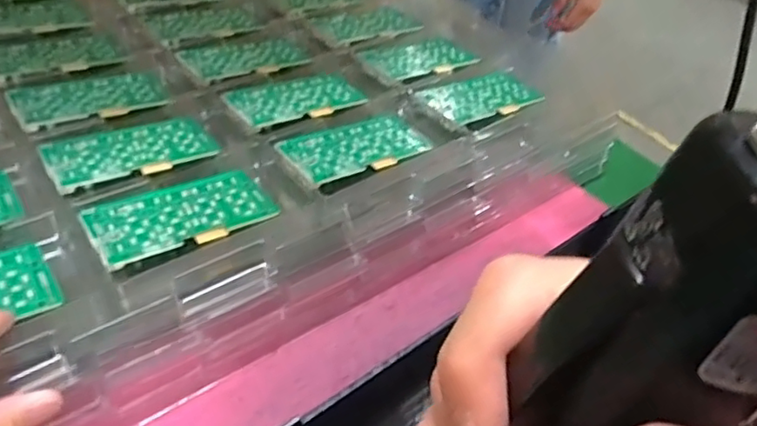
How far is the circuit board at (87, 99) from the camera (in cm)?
41.0
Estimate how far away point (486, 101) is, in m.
0.45
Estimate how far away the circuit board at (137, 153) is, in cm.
37.0
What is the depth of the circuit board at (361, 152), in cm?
39.0
